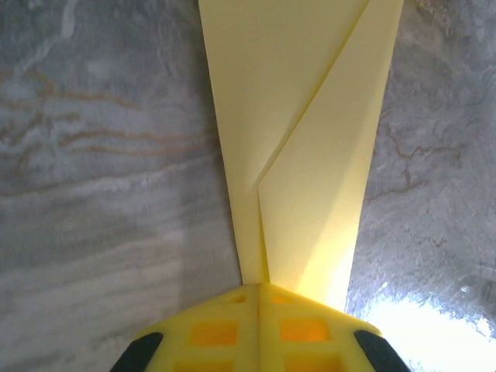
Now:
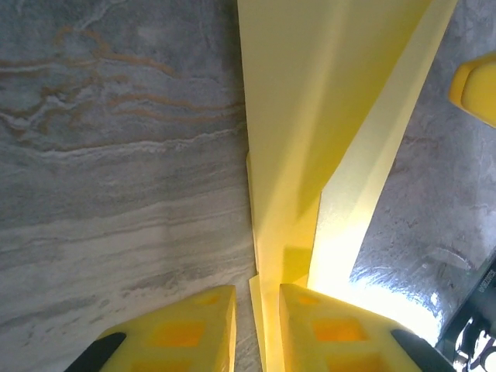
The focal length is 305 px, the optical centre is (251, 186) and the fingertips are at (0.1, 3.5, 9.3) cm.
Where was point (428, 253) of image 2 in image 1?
[467, 274]
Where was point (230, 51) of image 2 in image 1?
[195, 76]
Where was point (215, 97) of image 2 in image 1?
[182, 125]
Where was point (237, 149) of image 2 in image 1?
[216, 179]
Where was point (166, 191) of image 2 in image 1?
[134, 231]
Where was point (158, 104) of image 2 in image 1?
[116, 138]
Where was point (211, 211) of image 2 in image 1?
[191, 248]
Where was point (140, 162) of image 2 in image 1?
[100, 201]
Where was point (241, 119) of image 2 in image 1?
[216, 147]
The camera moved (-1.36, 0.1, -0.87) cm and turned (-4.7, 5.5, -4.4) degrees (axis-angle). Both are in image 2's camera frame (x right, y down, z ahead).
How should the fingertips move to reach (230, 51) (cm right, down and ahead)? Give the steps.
In image 1: (195, 76)
Lens distortion: small
With the camera's turn undone = (195, 76) rotated by (4.7, -5.5, 4.4) degrees = (172, 39)
Shift in x = 172 - 230 = -58 px
Pixels from centre = 172 - 251 = -79 px
Depth = (focal length * move right - pixels from centre * move ahead) / shift = (305 * (-1.36) - (-79) * (-0.87)) / (-58) = (-414.8 - 68.73) / (-58) = -483.53 / (-58) = 8.3 cm
Right of the camera = (x - centre x) * depth / focal length = (230 - 251) * 8.3 / 305 = -0.6 cm
Down from the camera = (y - centre y) * depth / focal length = (51 - 186) * 8.3 / 305 = -3.7 cm
Offset = (right, down, depth) - fingertips = (-0.6, -3.7, 8.3) - (0.1, 3.5, 9.3) = (-0.7, -7.2, -1.0) cm
Between the fingers? no
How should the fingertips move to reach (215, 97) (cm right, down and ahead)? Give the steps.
In image 1: (182, 125)
Lens distortion: small
With the camera's turn undone = (182, 125) rotated by (4.7, -5.5, 4.4) degrees = (155, 90)
Shift in x = 155 - 215 = -60 px
Pixels from centre = 155 - 251 = -96 px
Depth = (focal length * move right - pixels from centre * move ahead) / shift = (305 * (-1.36) - (-96) * (-0.87)) / (-60) = (-414.8 - 83.52) / (-60) = -498.32 / (-60) = 8.3 cm
Right of the camera = (x - centre x) * depth / focal length = (215 - 251) * 8.3 / 305 = -1.0 cm
Down from the camera = (y - centre y) * depth / focal length = (97 - 186) * 8.3 / 305 = -2.4 cm
Offset = (right, down, depth) - fingertips = (-1.0, -2.4, 8.3) - (0.1, 3.5, 9.3) = (-1.1, -5.9, -1.0) cm
Between the fingers? no
